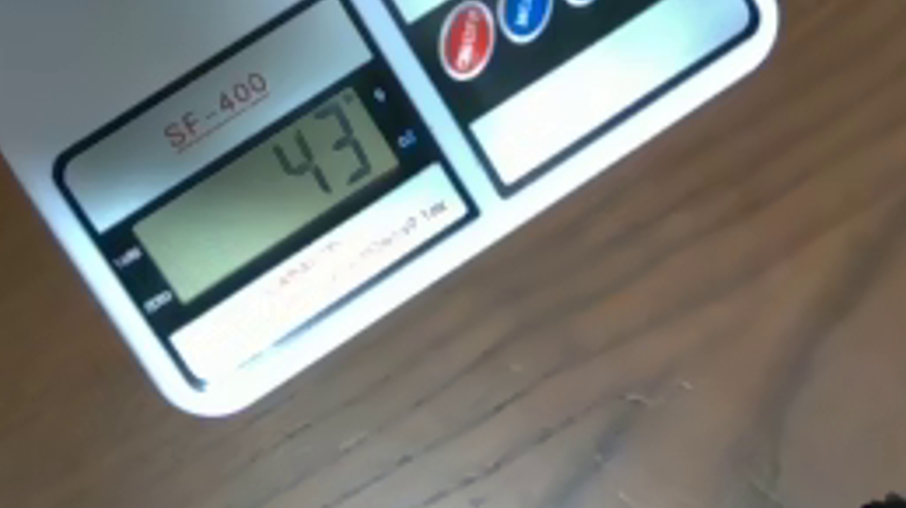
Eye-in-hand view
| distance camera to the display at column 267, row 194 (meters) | 0.225 |
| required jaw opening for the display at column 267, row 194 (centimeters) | 1.8 |
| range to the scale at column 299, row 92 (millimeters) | 225 |
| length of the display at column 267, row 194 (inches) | 2.0 |
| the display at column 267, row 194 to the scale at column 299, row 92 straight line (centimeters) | 2.1 |
